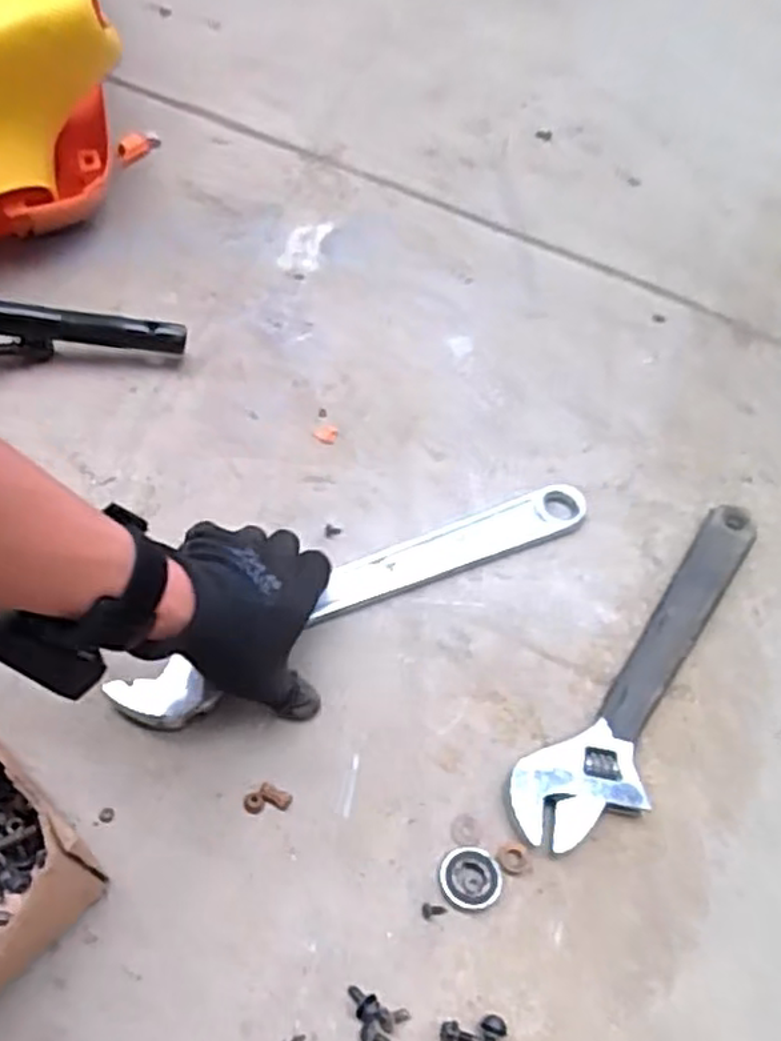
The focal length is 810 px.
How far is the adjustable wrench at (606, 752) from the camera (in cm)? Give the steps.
Edge pixels: (755, 532), (521, 839)
True size across the view ≈ 25.1 cm
Size in the image = √((755 - 521)² + (839 - 532)²) = 386 px
Distance from the camera = focal length · true size / size in the image = 810 · 25.1 / 386 = 52.7 cm
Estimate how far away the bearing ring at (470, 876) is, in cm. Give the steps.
Edge pixels: (437, 880), (503, 880)
True size across the view ≈ 3.9 cm
Size in the image = 503 - 437 = 66 px
Distance from the camera = focal length · true size / size in the image = 810 · 3.9 / 66 = 47.9 cm
